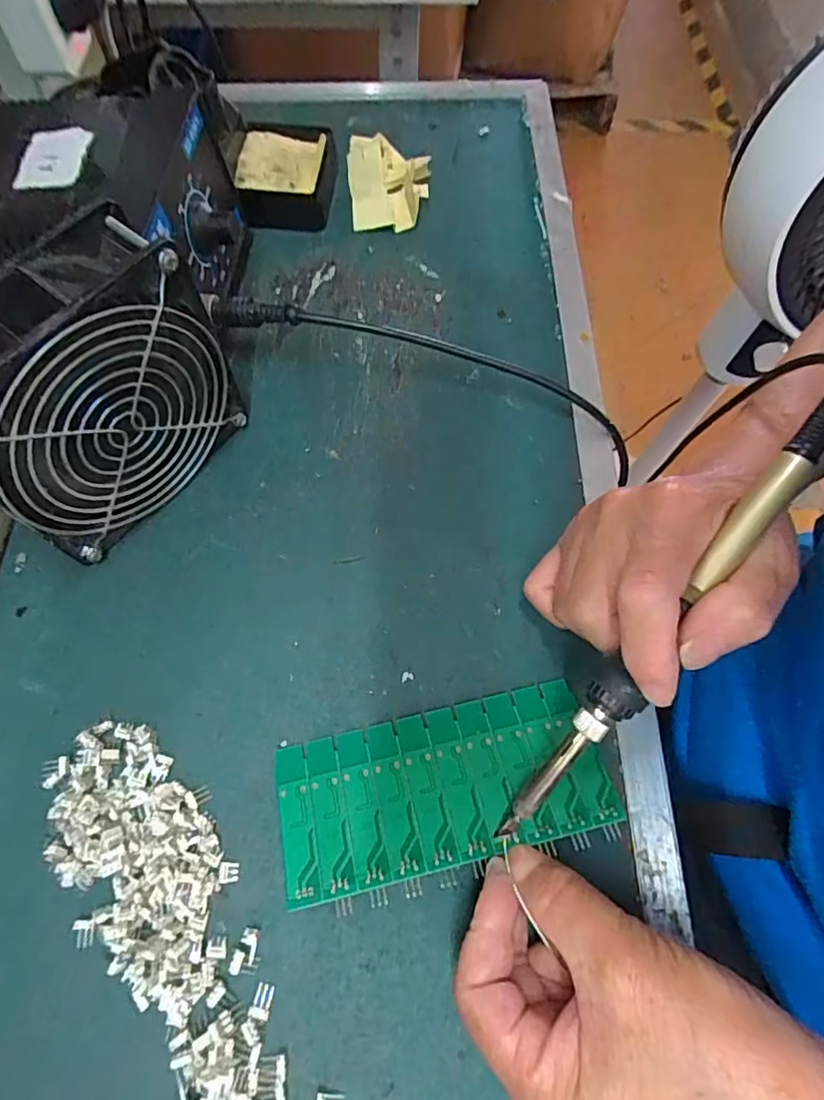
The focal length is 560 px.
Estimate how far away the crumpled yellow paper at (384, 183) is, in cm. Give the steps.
Endpoints: (378, 133), (378, 230)
Actual size ≈ 6.7 cm
Apparent size = 230 - 133 = 97 px
Depth = focal length × actual size / apparent size = 560 × 6.7 / 97 = 38.7 cm
